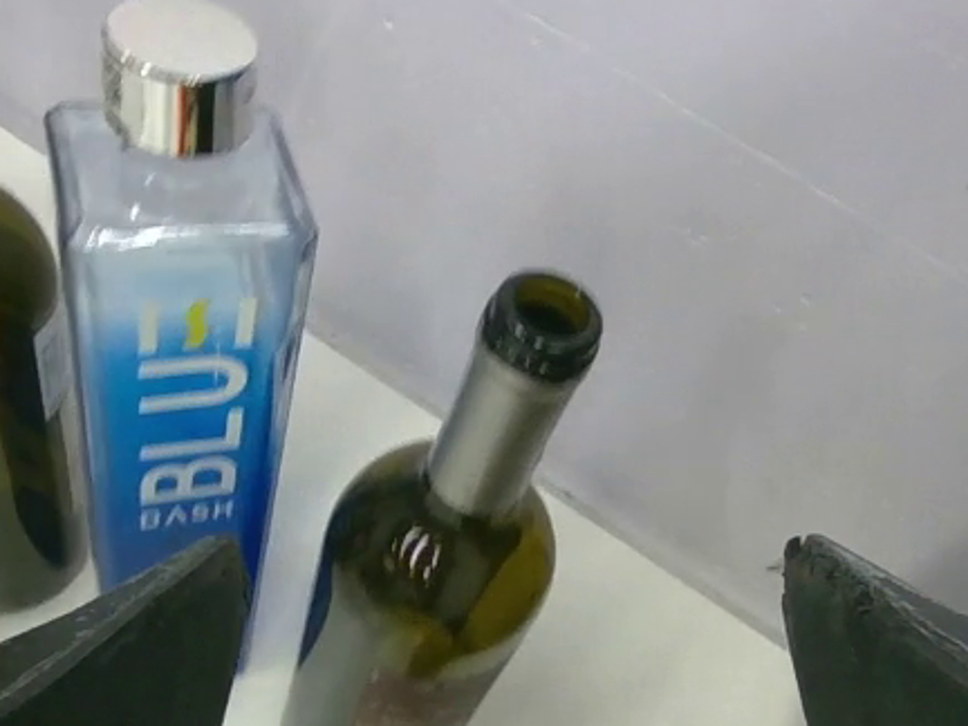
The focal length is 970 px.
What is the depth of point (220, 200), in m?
0.234
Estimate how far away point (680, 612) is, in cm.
54.5
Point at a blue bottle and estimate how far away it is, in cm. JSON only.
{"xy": [187, 227], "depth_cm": 23.1}
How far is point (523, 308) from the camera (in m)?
0.227
